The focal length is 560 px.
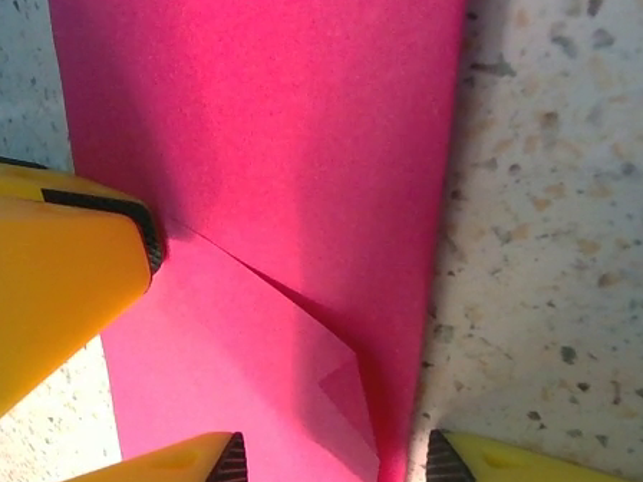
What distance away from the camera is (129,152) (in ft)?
0.388

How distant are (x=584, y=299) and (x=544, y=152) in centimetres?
1.9

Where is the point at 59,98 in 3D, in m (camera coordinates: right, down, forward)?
(-0.060, -0.033, 0.129)

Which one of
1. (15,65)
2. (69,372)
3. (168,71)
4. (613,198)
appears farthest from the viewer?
(69,372)

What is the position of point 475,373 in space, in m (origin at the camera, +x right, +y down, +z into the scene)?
(0.023, 0.020, 0.082)

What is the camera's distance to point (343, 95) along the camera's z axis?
8.1cm

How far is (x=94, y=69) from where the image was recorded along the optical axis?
4.60 inches

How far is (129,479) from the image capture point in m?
0.072

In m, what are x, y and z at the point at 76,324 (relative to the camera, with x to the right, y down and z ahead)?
(-0.041, 0.014, 0.093)

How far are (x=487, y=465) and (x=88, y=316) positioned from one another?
67 mm

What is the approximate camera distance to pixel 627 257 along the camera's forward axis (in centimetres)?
6.4

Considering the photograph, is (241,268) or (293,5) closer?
(293,5)

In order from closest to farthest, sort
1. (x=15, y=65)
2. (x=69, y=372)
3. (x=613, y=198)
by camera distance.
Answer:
(x=613, y=198)
(x=15, y=65)
(x=69, y=372)

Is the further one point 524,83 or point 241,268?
point 241,268

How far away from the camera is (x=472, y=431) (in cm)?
8.6

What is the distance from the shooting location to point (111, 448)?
0.178m

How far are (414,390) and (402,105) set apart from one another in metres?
0.045

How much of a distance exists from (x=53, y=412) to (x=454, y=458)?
0.170 m

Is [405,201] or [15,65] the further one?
[15,65]

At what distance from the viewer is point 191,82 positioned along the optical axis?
100 mm

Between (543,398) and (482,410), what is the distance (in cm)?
1.0

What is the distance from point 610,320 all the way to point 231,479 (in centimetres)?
5.8

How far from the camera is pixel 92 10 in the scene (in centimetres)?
11.1
